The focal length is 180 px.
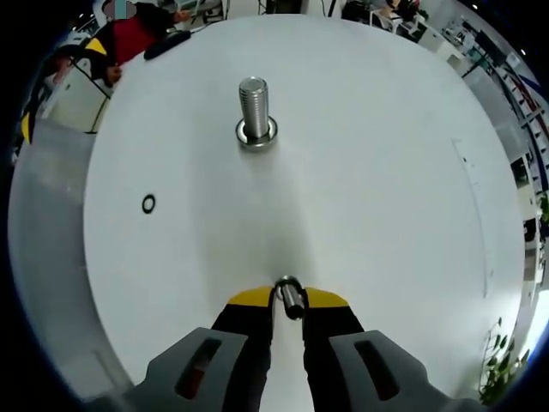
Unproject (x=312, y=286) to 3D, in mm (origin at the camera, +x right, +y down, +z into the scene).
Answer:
(26, 60, 134)

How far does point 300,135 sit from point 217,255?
0.130m

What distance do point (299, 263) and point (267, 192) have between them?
0.063 metres

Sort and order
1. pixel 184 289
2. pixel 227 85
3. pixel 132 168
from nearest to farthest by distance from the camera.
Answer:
pixel 184 289, pixel 132 168, pixel 227 85

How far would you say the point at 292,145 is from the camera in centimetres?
15.9

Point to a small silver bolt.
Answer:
[291, 297]

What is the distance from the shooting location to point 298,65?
0.620 feet

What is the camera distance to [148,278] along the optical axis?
127mm

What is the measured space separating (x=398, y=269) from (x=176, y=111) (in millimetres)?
292

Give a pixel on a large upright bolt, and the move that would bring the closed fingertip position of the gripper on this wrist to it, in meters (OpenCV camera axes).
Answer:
[254, 111], offset (-0.022, -0.130, -0.014)

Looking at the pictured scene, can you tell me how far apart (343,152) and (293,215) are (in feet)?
0.256

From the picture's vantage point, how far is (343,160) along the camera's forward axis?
0.519 ft

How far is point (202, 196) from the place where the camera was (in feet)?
0.478

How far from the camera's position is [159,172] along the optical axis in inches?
5.87

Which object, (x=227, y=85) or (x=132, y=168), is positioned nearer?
(x=132, y=168)

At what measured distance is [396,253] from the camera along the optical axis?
0.465ft

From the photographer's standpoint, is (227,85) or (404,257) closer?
(404,257)

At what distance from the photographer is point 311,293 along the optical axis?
95mm

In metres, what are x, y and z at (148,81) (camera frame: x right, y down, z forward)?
(-0.217, -0.213, 0.183)
